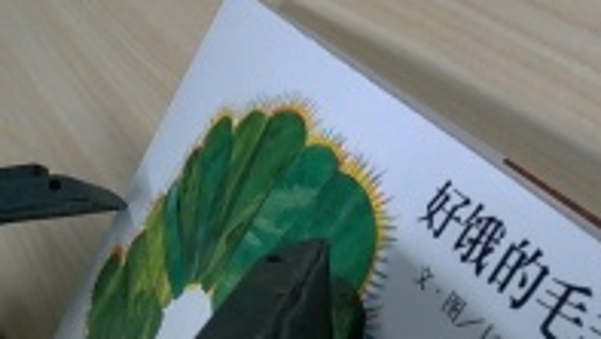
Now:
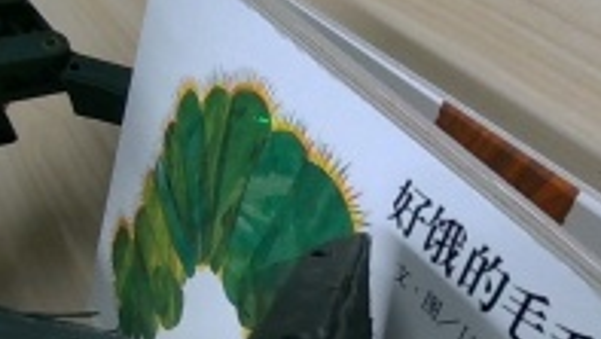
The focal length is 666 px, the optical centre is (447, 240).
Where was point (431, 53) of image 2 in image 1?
[375, 49]
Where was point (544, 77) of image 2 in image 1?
[496, 67]
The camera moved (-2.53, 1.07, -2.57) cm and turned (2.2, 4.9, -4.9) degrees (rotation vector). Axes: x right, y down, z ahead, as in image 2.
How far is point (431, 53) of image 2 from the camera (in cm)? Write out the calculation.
Same point in image 1: (375, 49)
Lens distortion: small
With the camera's turn undone = (375, 49) rotated by (-2.2, -4.9, 4.9) degrees = (333, 66)
Parallax in x = 333 - 431 = -98 px
Pixels from centre = 333 - 447 = -114 px
Depth = (focal length * move right - pixels from centre * move ahead) / parallax = (666 * (-2.53) - (-114) * (-2.57)) / (-98) = (-1684.98 - 292.98) / (-98) = -1977.96 / (-98) = 20.2 cm
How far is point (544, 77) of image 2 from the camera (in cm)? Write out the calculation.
Same point in image 1: (496, 67)
Lens distortion: small
With the camera's turn undone = (496, 67) rotated by (-2.2, -4.9, 4.9) degrees = (452, 97)
Parallax in x = 452 - 544 = -92 px
Pixels from centre = 452 - 447 = 5 px
Depth = (focal length * move right - pixels from centre * move ahead) / parallax = (666 * (-2.53) - 5 * (-2.57)) / (-92) = (-1684.98 - (-12.85)) / (-92) = -1672.13 / (-92) = 18.2 cm
